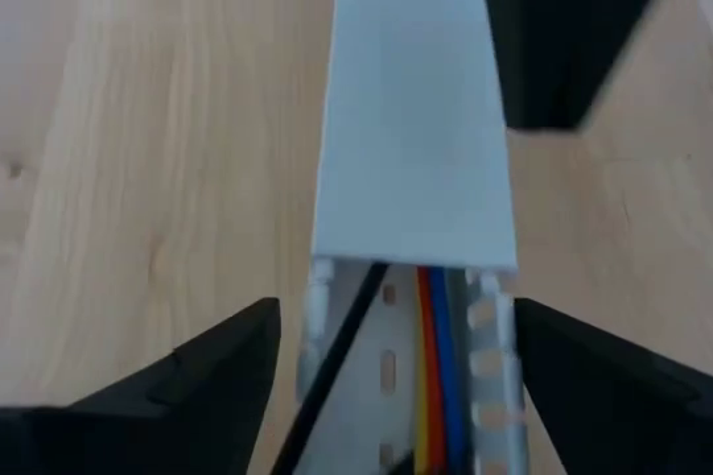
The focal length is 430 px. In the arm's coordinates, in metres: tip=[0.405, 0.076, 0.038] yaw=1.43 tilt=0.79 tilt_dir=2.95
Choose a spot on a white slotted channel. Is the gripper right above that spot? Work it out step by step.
White slotted channel: pixel (369, 407)
Where the gripper would land: (388, 343)
Error right in the picture ≈ -0.006 m
Error up in the picture ≈ -0.020 m
Picture right, in the arm's axes = (cos(yaw), sin(yaw)) = (cos(1.43), sin(1.43)) = (0.140, 0.990)
Picture up, in the arm's axes = (-sin(yaw), cos(yaw)) = (-0.990, 0.140)
Move = error right * picture right + error up * picture up = -0.006 * (0.140, 0.990) + (-0.020) * (-0.990, 0.140) = (0.019, -0.009) m
Target = tip + move = (0.405, 0.076) + (0.019, -0.009) = (0.424, 0.067) m
Length of the move = sqrt(0.019^2 + (-0.009)^2) = 0.021 m
Lined up (within 0.02 m)? 0.021 >= 0.02, so no
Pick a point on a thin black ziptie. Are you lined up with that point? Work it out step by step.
Thin black ziptie: pixel (332, 370)
Where the gripper would land: (388, 343)
Error right in the picture ≈ -0.018 m
Error up in the picture ≈ -0.009 m
Picture right, in the arm's axes = (cos(yaw), sin(yaw)) = (cos(1.43), sin(1.43)) = (0.140, 0.990)
Picture up, in the arm's axes = (-sin(yaw), cos(yaw)) = (-0.990, 0.140)
Move = error right * picture right + error up * picture up = -0.018 * (0.140, 0.990) + (-0.009) * (-0.990, 0.140) = (0.006, -0.019) m
Target = tip + move = (0.405, 0.076) + (0.006, -0.019) = (0.411, 0.057) m
Length of the move = sqrt(0.006^2 + (-0.019)^2) = 0.01992 m
Lined up (within 0.02 m)? 0.01992 < 0.02, so yes
